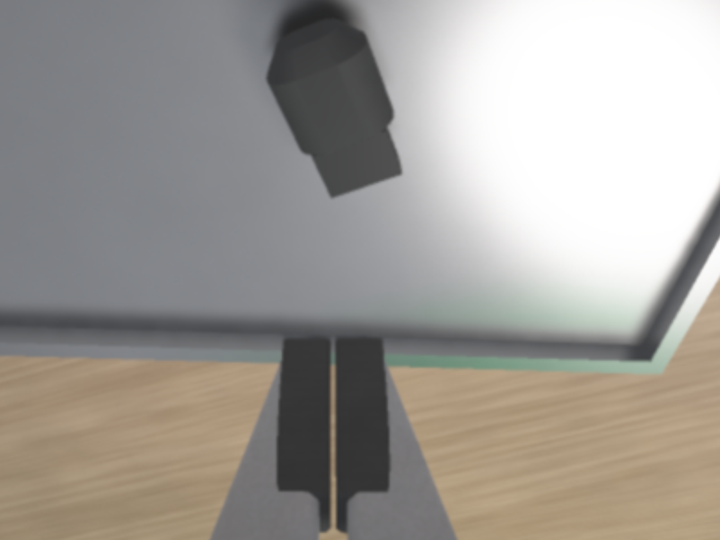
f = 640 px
Distance, point (302, 92) to the plug located at (336, 104)?
9 mm.
I'm wondering how far the tray located at (137, 2) is from point (223, 286).
96 mm.
For this image, determine the depth of the plug located at (336, 104).
155 mm.
Straight-line distance, point (144, 212) to point (625, 535)?
302 mm.
